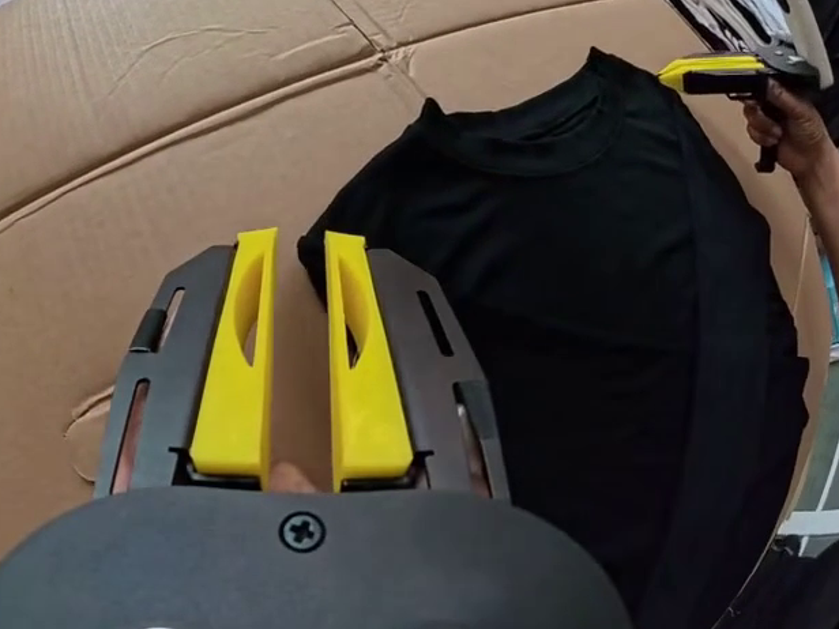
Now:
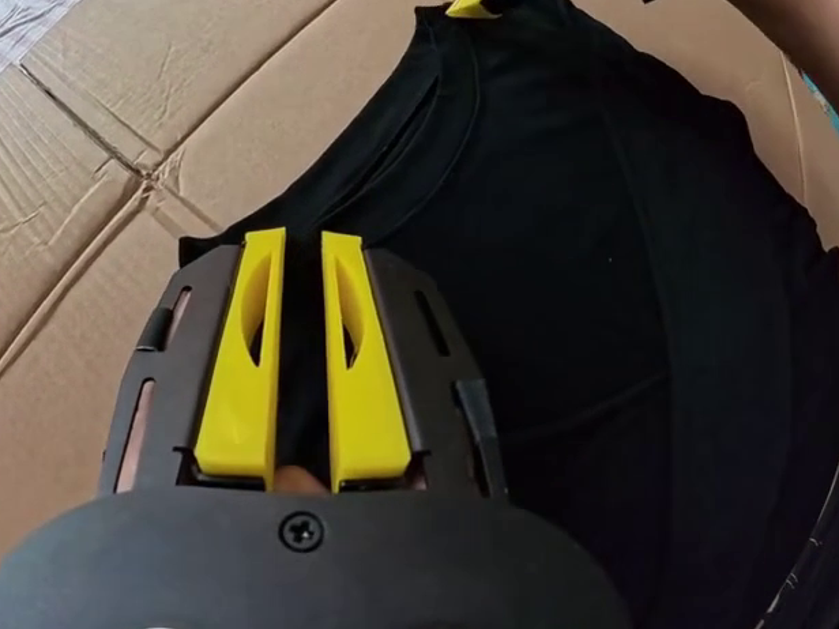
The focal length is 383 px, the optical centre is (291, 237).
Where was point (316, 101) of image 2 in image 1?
[517, 68]
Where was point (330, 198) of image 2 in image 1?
[522, 131]
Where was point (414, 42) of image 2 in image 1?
[585, 67]
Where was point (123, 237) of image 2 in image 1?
[355, 82]
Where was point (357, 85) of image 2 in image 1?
[544, 73]
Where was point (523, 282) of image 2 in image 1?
[629, 243]
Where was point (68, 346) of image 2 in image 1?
[274, 142]
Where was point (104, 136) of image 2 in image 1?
[342, 7]
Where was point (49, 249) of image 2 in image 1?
[274, 62]
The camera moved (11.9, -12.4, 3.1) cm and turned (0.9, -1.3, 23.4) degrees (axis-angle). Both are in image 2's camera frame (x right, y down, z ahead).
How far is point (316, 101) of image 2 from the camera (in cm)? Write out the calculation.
Match in image 1: (517, 68)
Lens distortion: too large to triangulate
Depth: about 26.5 cm
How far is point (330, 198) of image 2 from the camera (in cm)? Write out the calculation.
Match in image 1: (522, 131)
Lens distortion: too large to triangulate
Depth: about 23.0 cm
